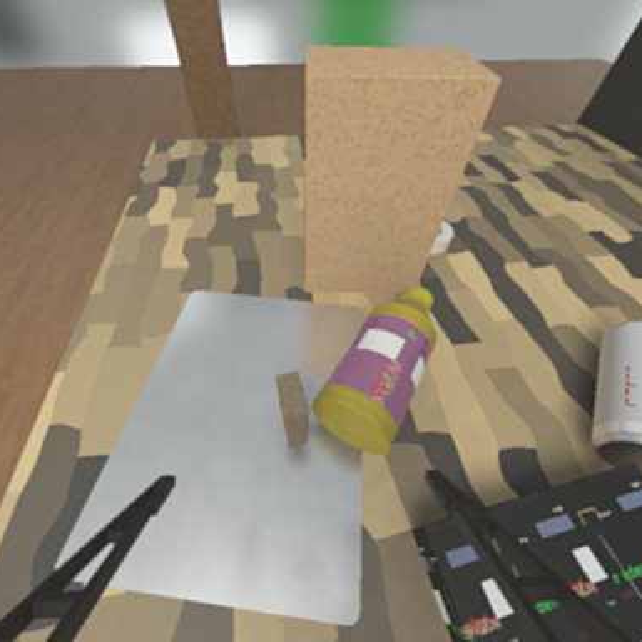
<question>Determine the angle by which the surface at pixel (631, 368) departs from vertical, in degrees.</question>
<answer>43</answer>
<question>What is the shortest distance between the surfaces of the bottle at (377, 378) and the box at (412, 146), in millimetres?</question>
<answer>32</answer>
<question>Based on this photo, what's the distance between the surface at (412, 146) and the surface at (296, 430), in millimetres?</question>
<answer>234</answer>
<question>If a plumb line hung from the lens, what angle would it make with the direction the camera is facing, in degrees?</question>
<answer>38</answer>
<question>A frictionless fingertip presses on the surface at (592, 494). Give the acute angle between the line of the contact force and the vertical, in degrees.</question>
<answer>0</answer>
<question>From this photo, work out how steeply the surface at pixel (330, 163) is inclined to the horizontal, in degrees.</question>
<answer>90</answer>
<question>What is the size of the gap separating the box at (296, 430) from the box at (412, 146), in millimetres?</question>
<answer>142</answer>
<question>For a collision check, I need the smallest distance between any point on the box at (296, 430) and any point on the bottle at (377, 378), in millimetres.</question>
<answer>7</answer>
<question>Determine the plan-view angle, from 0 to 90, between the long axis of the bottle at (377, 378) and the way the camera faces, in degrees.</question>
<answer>27</answer>
